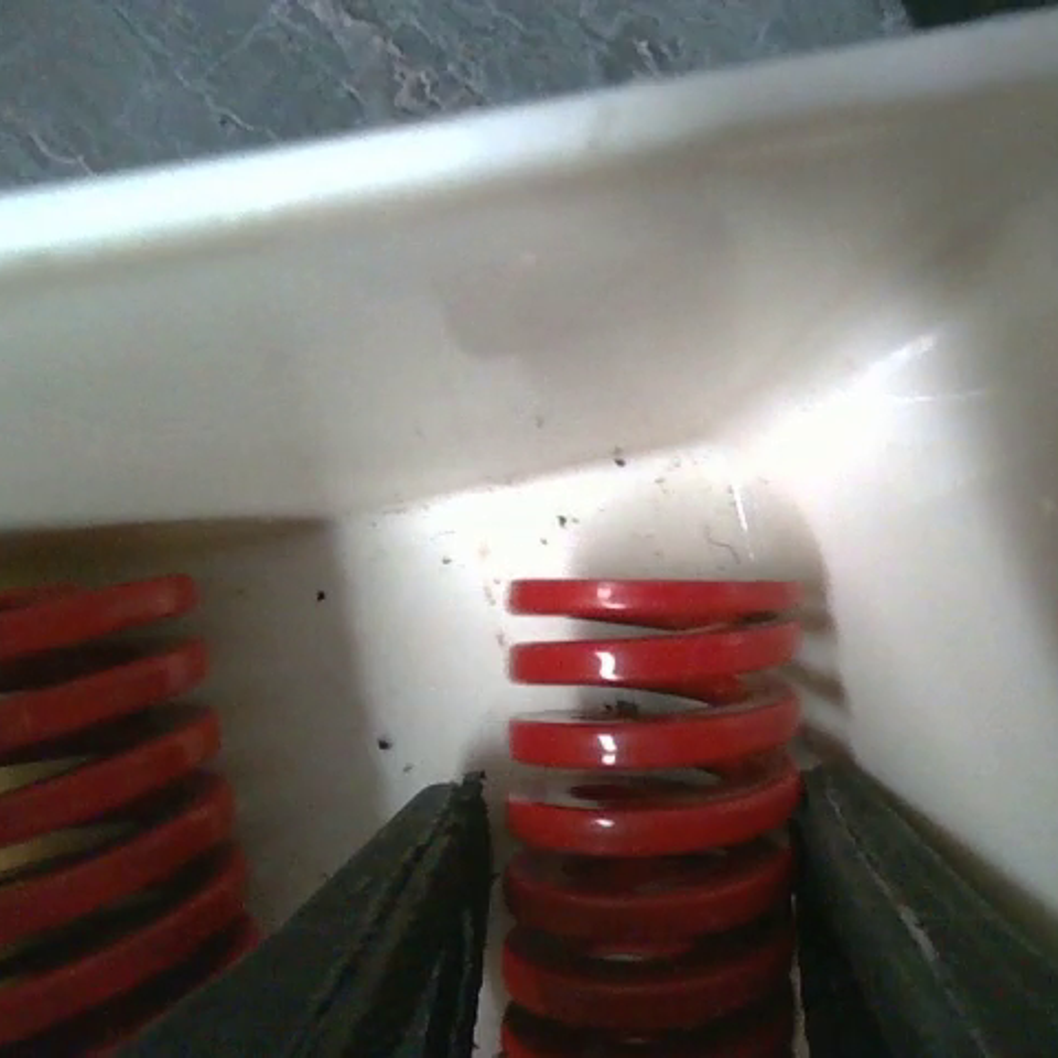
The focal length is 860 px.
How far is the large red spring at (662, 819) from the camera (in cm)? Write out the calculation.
True size ~ 2.6 cm
Opposite edges: (507, 818), (785, 821)
Apparent size = sqrt((785 - 507)**2 + (821 - 818)**2) = 278 px
Distance from the camera = focal length * true size / apparent size = 860 * 2.6 / 278 = 8.0 cm
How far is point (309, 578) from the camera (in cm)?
9.8
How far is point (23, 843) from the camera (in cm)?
6.9
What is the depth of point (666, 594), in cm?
8.2
